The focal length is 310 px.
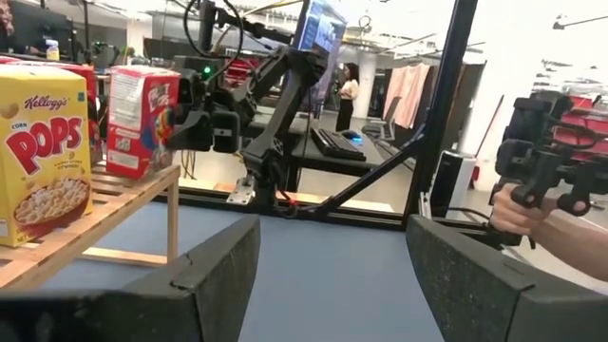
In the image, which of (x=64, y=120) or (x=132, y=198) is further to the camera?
(x=132, y=198)

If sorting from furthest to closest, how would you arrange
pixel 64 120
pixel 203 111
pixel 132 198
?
pixel 203 111, pixel 132 198, pixel 64 120

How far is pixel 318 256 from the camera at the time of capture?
585 mm

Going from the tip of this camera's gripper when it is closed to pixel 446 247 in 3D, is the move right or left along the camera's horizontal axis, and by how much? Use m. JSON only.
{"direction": "right", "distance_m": 0.027}

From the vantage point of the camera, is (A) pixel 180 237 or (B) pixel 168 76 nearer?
(B) pixel 168 76

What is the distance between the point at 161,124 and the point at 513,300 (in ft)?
1.293

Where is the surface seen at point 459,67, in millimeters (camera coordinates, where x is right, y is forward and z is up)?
(318, 636, 221)

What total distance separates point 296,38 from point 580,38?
4648 mm

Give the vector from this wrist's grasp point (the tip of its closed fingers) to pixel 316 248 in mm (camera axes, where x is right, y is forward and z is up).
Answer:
(10, 502, -129)

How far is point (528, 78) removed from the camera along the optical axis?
3955mm

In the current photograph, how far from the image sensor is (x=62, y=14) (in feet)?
12.138

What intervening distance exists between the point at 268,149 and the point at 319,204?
0.601 feet

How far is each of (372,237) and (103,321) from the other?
69.0cm

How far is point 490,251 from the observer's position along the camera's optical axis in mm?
76

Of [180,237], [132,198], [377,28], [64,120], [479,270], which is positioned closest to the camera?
[479,270]

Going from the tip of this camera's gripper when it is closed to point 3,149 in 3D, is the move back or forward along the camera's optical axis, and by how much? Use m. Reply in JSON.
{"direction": "forward", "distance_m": 0.089}

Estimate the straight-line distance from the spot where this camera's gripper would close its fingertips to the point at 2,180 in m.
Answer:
0.233

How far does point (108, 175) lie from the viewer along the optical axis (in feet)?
1.246

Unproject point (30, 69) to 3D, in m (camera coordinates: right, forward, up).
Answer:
(-0.195, 0.215, 0.074)

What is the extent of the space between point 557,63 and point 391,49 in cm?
210.3

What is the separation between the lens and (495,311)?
0.209 feet

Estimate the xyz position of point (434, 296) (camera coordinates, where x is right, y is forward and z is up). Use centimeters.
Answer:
(3.7, 8.8, -3.5)

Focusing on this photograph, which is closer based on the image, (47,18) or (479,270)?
(479,270)

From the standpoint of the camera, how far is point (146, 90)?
336mm

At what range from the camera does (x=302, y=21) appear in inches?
36.48

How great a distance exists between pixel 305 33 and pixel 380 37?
4145 millimetres

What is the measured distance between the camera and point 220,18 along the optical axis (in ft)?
3.679
